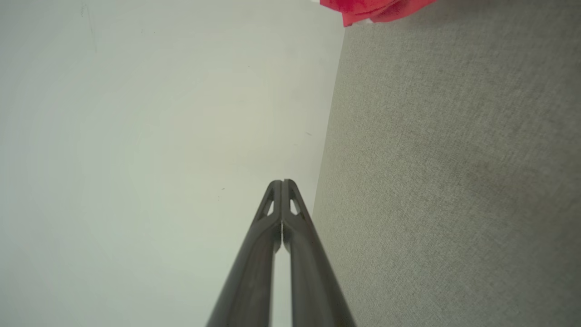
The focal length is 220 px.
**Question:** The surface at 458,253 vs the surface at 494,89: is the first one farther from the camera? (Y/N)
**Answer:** Y

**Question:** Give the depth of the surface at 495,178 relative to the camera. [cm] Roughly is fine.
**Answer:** 13

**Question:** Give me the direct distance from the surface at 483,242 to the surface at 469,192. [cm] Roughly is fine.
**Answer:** 3

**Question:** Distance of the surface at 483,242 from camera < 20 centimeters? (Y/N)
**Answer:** Y

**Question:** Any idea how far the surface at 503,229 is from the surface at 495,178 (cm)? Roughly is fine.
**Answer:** 3

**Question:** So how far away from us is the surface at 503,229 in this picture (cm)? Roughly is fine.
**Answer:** 12

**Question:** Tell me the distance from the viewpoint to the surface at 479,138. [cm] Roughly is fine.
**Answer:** 14

